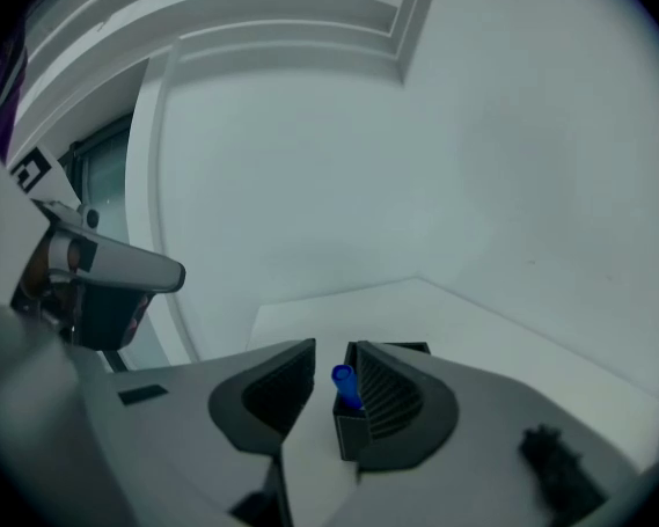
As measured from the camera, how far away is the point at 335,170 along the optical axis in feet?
1.729

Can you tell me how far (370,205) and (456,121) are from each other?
0.391m

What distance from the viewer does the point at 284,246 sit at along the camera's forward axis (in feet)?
1.798

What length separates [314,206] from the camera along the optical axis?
0.540 meters

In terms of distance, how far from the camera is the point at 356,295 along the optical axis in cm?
56.4

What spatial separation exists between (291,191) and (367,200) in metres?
0.260

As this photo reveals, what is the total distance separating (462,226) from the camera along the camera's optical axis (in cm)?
43.6

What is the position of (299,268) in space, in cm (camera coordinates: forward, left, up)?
(57.5, 10.0, -1.6)

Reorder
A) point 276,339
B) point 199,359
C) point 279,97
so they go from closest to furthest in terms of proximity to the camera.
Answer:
point 276,339 → point 279,97 → point 199,359

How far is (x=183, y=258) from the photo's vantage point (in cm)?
48.3

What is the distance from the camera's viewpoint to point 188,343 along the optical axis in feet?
1.731

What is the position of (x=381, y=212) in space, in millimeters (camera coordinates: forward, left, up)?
(592, -186, 182)

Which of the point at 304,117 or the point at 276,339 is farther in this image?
the point at 304,117

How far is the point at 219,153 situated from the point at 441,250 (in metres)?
0.799

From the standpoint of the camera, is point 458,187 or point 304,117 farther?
point 304,117

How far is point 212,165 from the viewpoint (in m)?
0.440

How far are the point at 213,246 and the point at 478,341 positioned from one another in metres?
0.754
